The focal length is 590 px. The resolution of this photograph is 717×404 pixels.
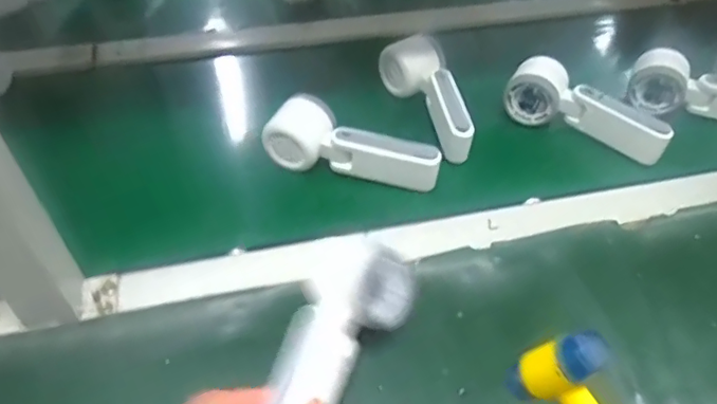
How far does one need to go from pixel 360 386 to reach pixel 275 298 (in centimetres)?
9.7

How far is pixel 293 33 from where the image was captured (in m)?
0.742

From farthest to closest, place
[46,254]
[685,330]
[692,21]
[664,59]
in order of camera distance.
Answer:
[692,21]
[664,59]
[685,330]
[46,254]

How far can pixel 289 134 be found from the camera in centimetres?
53.6

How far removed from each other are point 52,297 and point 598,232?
432 millimetres

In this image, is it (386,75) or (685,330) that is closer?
(685,330)

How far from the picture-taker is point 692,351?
1.451 feet

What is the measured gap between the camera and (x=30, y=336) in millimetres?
420

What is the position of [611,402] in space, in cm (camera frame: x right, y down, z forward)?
(18.0, 14.2, 41.9)

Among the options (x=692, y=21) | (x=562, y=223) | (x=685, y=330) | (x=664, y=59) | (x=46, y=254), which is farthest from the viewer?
(x=692, y=21)

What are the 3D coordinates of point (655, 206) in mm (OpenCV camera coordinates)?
(277, 4, 550)

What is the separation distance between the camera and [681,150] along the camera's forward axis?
658 mm

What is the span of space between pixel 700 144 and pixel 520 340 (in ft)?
1.191

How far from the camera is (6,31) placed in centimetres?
73.1

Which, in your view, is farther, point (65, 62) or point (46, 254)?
point (65, 62)

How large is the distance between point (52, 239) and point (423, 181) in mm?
305

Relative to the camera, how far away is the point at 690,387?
1.388 ft

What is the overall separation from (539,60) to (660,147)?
148mm

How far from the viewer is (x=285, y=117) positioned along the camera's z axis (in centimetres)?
54.0

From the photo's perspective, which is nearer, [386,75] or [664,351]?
[664,351]

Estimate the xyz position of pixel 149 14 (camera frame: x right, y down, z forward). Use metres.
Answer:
(-0.299, -0.269, 0.845)

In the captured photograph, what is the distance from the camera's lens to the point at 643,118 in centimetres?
57.6
